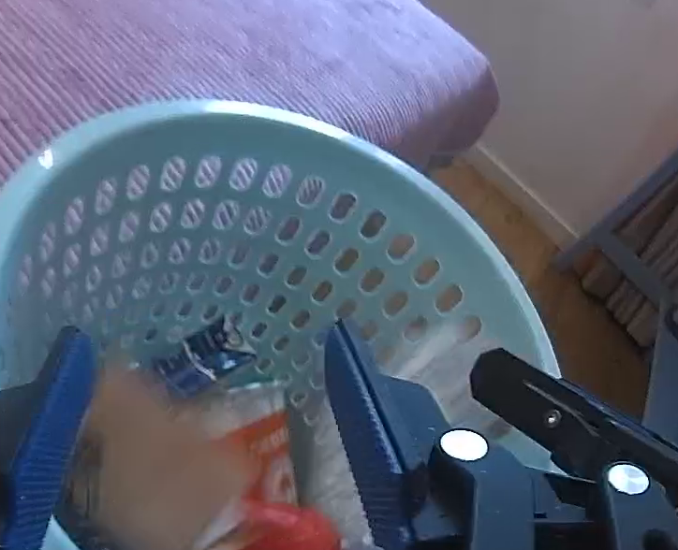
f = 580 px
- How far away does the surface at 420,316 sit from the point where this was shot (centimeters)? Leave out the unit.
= 33.5
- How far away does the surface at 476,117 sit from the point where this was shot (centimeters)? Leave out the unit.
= 107.2
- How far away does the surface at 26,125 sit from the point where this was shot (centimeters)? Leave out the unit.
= 41.2
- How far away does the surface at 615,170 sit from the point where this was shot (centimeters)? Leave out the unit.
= 160.3
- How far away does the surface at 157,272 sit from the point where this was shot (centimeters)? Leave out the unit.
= 29.6
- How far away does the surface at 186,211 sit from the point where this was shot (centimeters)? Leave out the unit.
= 28.5
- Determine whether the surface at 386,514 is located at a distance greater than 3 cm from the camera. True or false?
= True
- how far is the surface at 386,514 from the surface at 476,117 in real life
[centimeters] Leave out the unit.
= 107.7
